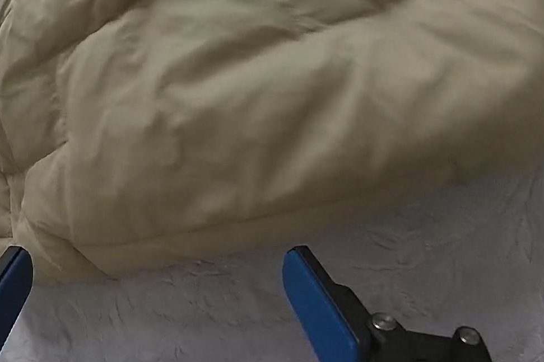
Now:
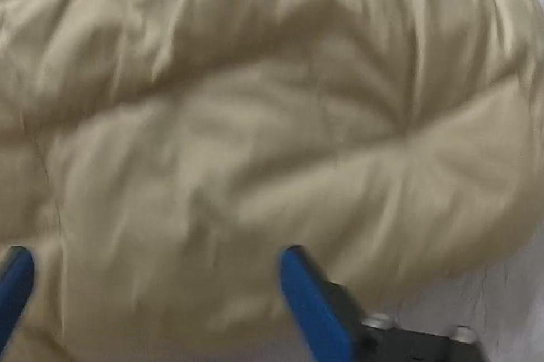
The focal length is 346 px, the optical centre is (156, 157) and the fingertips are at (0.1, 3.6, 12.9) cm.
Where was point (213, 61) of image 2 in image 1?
out of view
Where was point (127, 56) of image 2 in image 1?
out of view
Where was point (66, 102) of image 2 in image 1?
[62, 28]
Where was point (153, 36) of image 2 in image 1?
out of view
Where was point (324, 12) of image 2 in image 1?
out of view
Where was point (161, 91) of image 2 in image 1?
[136, 3]
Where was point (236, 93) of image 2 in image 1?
out of view
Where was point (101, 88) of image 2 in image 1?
[88, 10]
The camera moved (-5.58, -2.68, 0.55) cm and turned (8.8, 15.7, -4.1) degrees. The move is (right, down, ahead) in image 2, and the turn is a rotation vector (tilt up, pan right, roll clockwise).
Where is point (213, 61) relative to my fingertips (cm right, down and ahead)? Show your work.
In image 1: out of view, so can't triangulate
Depth by eye ≈ 15.7 cm
Right of the camera ≈ 2.7 cm
Down from the camera ≈ -4.6 cm
From the fingertips = (right, down, depth) - fingertips = (2.7, -4.6, 15.7) - (0.1, 3.6, 12.9) = (2.6, -8.2, 2.8) cm
Would the fingertips close on that exact spot? no
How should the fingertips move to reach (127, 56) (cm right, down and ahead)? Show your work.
In image 1: out of view, so can't triangulate
Depth by eye ≈ 16.3 cm
Right of the camera ≈ -1.4 cm
Down from the camera ≈ -5.0 cm
From the fingertips = (right, down, depth) - fingertips = (-1.4, -5.0, 16.3) - (0.1, 3.6, 12.9) = (-1.5, -8.6, 3.4) cm
Would the fingertips close on that exact spot? no
